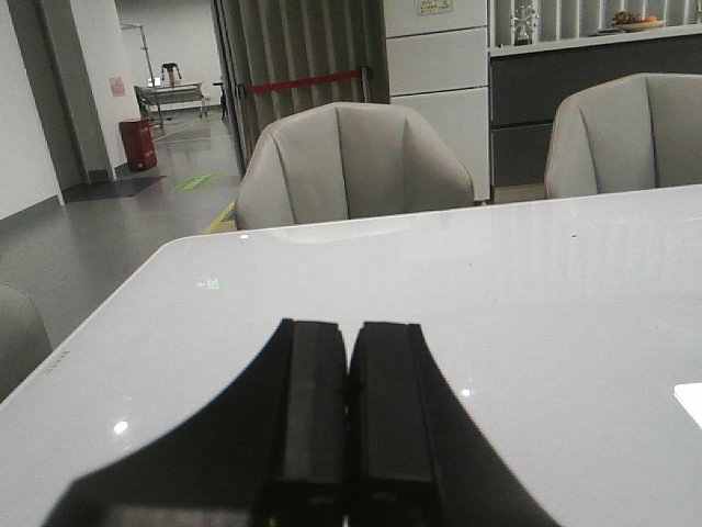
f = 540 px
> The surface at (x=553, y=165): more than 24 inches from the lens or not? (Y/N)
Y
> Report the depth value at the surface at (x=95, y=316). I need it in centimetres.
I'd say 65.4 centimetres.
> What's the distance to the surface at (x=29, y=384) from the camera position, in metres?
Maybe 0.519 metres.
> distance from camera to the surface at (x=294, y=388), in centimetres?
Estimated at 9.2 centimetres.
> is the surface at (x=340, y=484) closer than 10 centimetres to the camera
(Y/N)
Y
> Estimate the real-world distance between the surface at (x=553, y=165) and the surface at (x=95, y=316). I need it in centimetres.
Around 80.0 centimetres, point to point.
